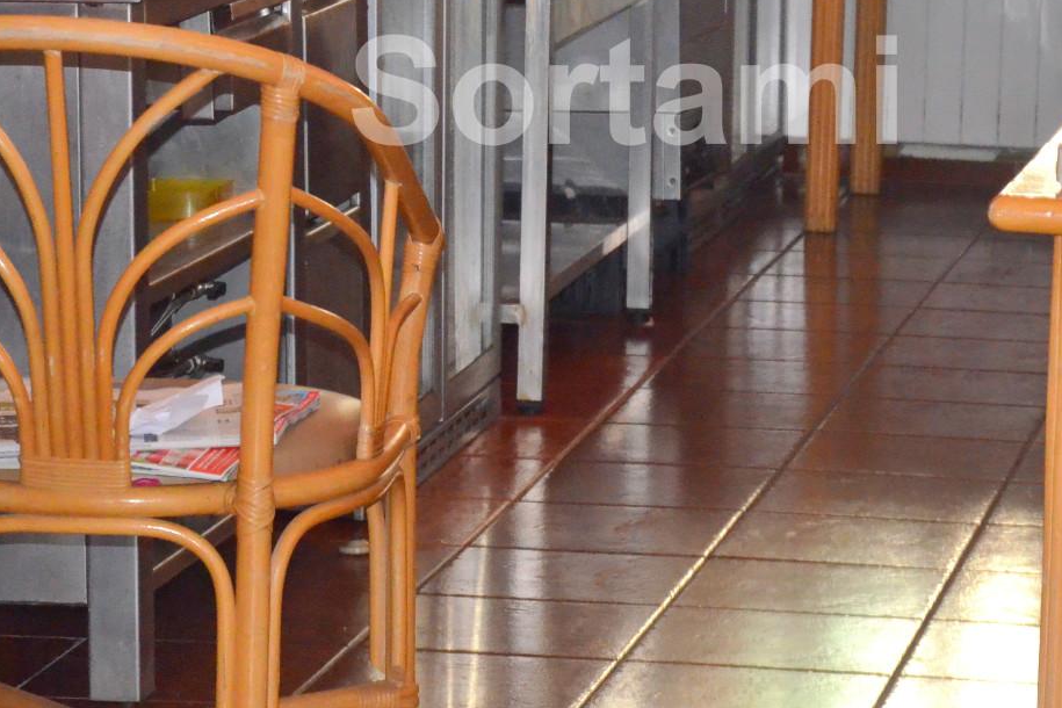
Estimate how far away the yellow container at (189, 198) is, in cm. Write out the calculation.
Endpoints: (147, 193), (232, 193)
Real span ≈ 11.0 cm
Span in the image = 232 - 147 = 85 px
Focal length ≈ 2700 px
Distance from the camera = focal length × real span / span in the image = 2700 × 11.0 / 85 = 349.4 cm
